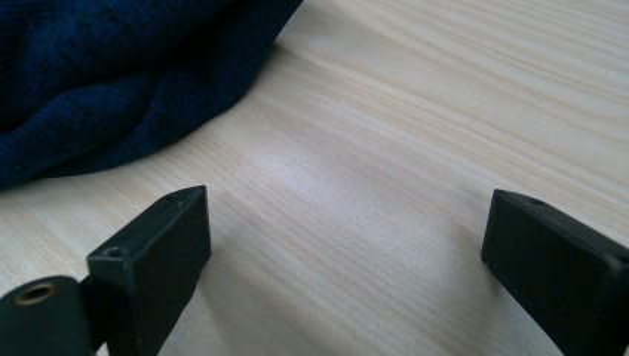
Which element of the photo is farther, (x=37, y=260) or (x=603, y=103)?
(x=603, y=103)

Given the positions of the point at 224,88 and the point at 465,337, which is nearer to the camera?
the point at 465,337

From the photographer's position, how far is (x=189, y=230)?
0.074 m

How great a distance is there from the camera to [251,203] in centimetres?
11.1

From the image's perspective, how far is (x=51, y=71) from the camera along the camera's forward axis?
0.105m

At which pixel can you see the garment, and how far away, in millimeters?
[112,82], 113 millimeters

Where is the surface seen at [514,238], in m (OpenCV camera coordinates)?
(0.047, 0.014, 0.076)

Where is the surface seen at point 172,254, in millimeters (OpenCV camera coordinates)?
(-29, 16, 67)

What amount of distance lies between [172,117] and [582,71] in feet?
0.562

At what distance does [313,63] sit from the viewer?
142 mm

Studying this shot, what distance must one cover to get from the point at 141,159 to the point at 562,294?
0.130m

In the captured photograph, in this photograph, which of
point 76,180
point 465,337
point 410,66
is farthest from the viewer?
point 410,66

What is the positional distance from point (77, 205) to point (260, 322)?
2.98 inches

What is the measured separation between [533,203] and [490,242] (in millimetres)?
17

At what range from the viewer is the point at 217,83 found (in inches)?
5.06

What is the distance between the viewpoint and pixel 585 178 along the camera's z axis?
0.375 feet

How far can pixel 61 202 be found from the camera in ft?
0.365

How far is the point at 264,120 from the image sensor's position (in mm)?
127
